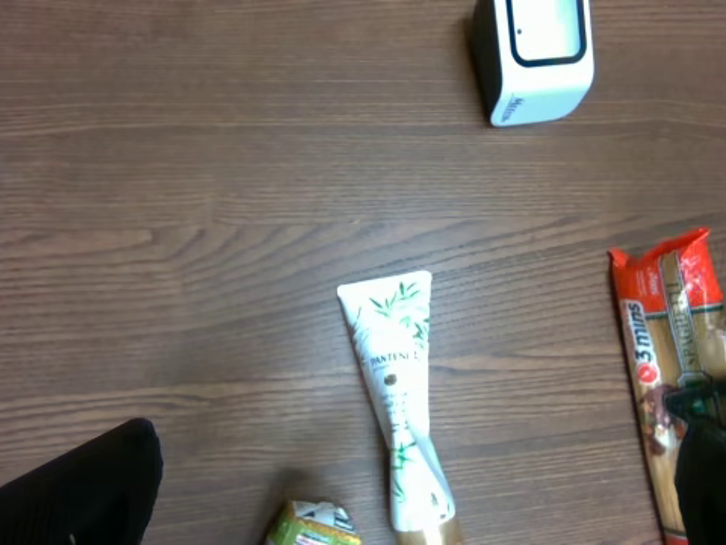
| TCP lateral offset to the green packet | Left 6.6 centimeters |
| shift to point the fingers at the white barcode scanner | Right 10.2 centimeters; up 6.9 centimeters |
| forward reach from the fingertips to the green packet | 15.4 centimeters |
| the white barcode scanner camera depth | 41.2 centimeters |
